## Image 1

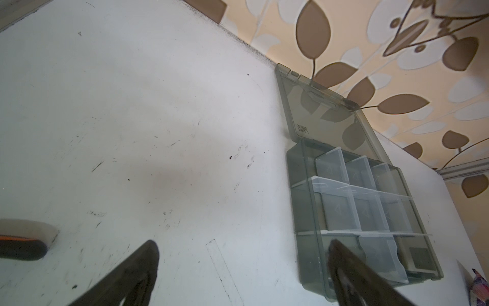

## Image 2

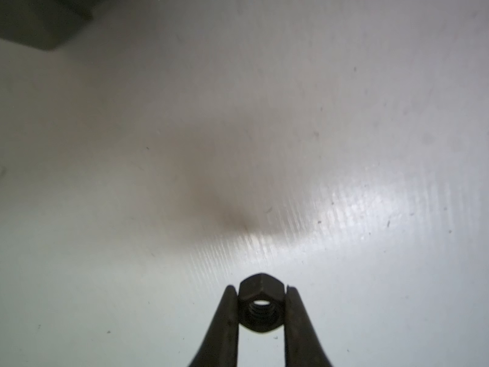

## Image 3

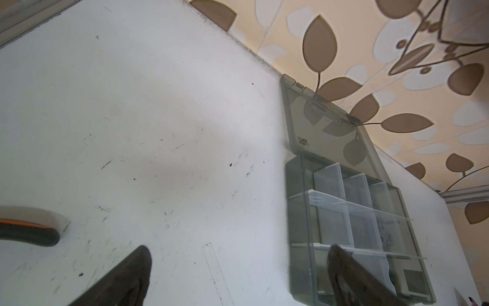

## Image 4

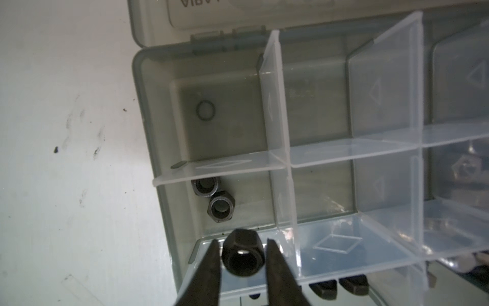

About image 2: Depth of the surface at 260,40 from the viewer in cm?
9.7

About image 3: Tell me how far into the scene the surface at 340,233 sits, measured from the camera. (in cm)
27.3

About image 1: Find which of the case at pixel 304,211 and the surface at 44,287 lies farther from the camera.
case at pixel 304,211

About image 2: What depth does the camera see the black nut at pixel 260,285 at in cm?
8.6

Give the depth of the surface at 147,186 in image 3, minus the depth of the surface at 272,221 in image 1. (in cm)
-3.8

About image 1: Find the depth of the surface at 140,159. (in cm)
19.9

